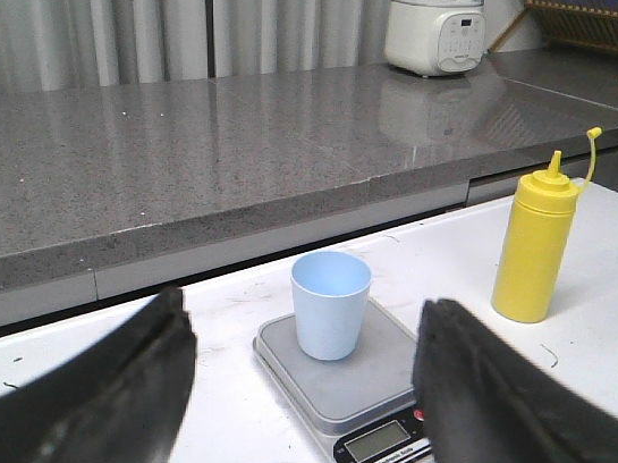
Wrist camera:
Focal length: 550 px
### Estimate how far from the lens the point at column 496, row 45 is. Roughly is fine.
166 cm.

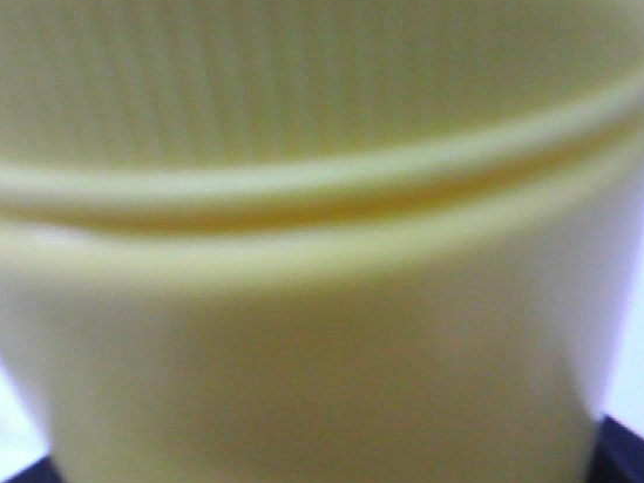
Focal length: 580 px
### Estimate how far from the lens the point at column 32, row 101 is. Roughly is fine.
29 cm.

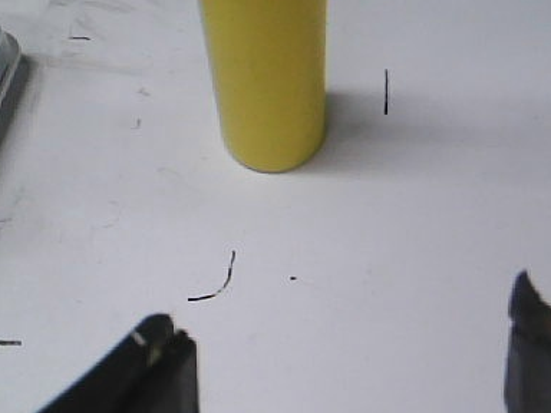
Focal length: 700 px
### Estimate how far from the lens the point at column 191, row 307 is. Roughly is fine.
38 cm.

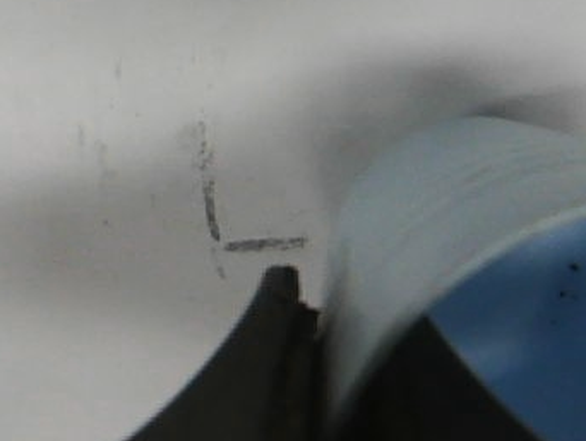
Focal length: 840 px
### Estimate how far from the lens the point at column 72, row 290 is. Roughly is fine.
18 cm.

